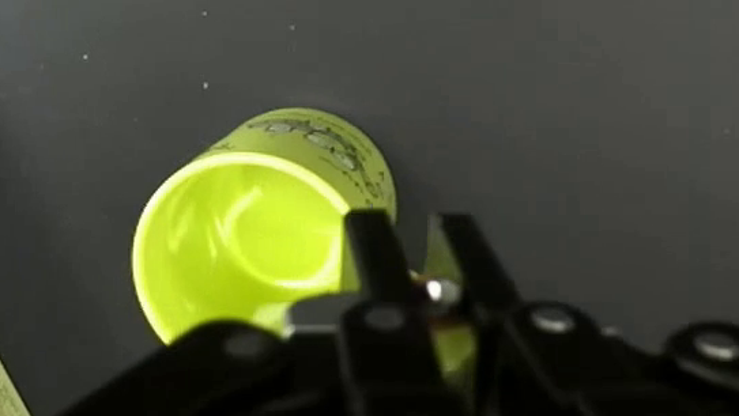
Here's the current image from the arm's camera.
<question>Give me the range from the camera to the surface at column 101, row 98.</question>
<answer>Depth: 43.5 cm.</answer>
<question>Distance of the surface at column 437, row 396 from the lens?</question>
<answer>Around 10.8 cm.</answer>
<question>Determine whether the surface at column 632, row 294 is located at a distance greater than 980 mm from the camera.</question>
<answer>no</answer>
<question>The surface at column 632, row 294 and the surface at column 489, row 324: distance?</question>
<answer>Estimated: 31.0 cm.</answer>
